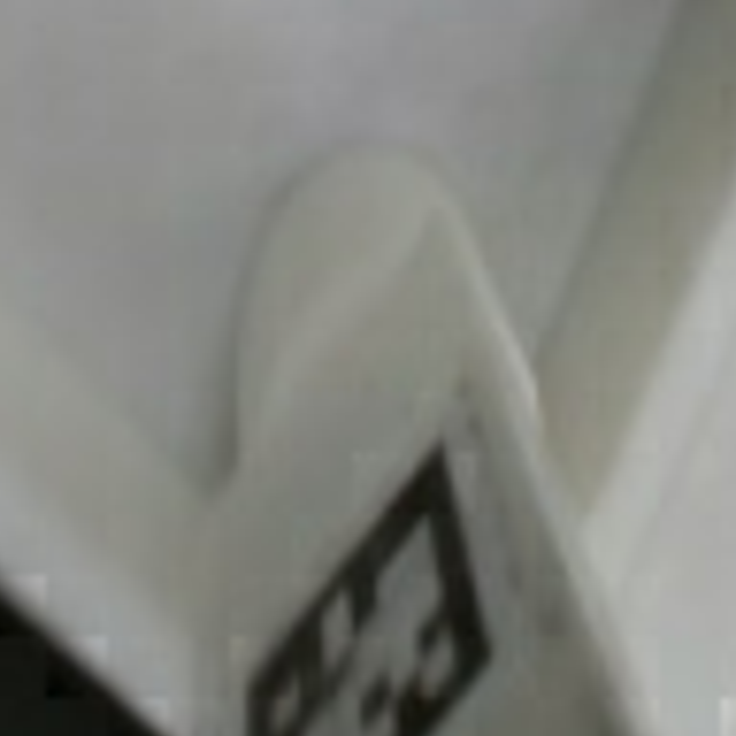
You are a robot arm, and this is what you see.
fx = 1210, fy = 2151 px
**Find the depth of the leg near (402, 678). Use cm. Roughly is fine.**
9 cm

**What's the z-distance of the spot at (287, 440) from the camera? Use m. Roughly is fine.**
0.12 m

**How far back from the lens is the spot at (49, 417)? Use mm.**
137 mm

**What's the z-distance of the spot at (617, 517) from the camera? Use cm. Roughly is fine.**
13 cm

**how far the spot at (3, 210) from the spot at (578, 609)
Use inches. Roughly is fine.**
3 in

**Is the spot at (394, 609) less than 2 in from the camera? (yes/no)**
No

